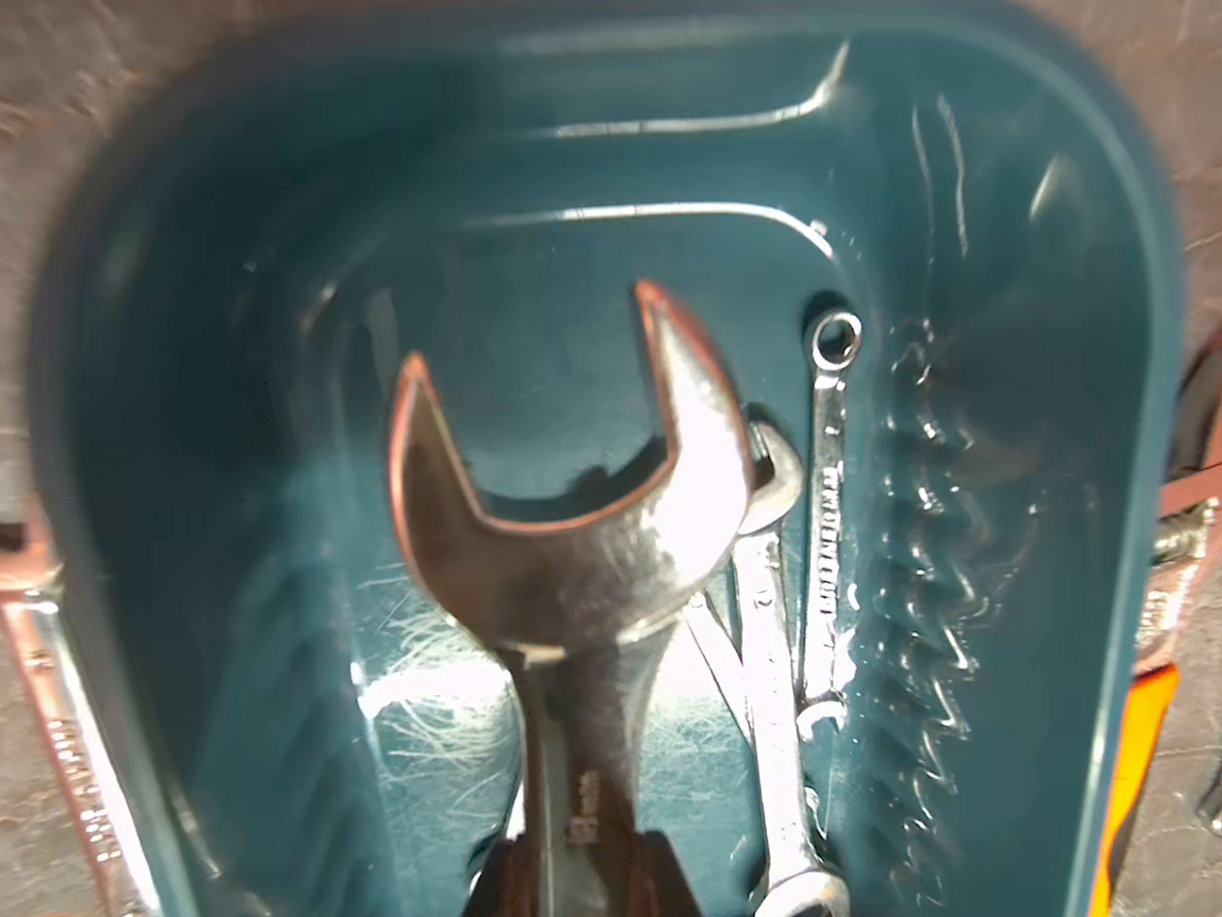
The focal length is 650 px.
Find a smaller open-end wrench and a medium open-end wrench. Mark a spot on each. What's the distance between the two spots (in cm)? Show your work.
Smaller open-end wrench: pixel (834, 338), depth ~ 15.6 cm
Medium open-end wrench: pixel (15, 576), depth ~ 14.7 cm
Offset across the image ~ 19.5 cm
Depth offset = 15.6 - 14.7 = 0.9 cm
Total distance = sqrt(offset across the image**2 + depth offset**2) = sqrt(19.5**2 + 0.9**2) = 19.5 cm
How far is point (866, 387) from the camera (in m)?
0.158
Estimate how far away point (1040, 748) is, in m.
0.130
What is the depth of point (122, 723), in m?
0.093
